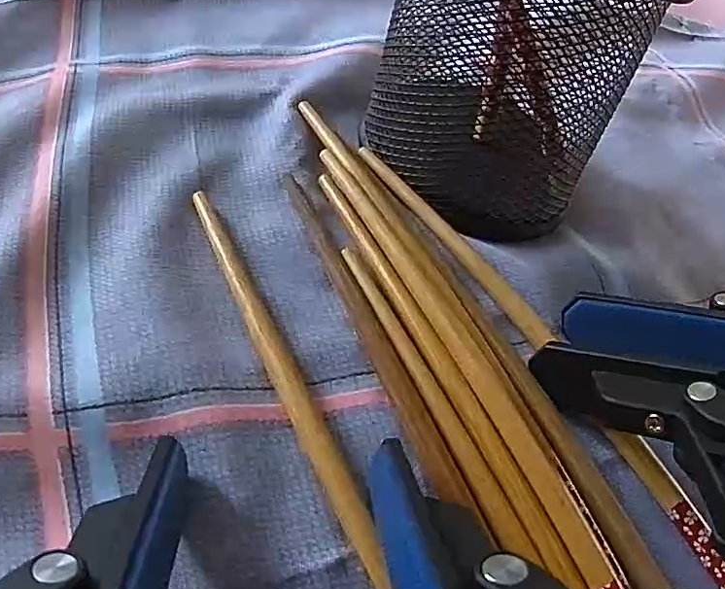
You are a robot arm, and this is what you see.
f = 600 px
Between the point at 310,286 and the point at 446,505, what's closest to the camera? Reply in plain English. The point at 446,505 is in front.
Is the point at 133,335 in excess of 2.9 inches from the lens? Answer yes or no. Yes.
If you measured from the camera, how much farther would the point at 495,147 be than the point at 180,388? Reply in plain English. Estimated 1.4 inches.
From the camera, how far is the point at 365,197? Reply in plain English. It's about 7.0 inches away.
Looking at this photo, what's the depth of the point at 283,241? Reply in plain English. 6.7 inches.
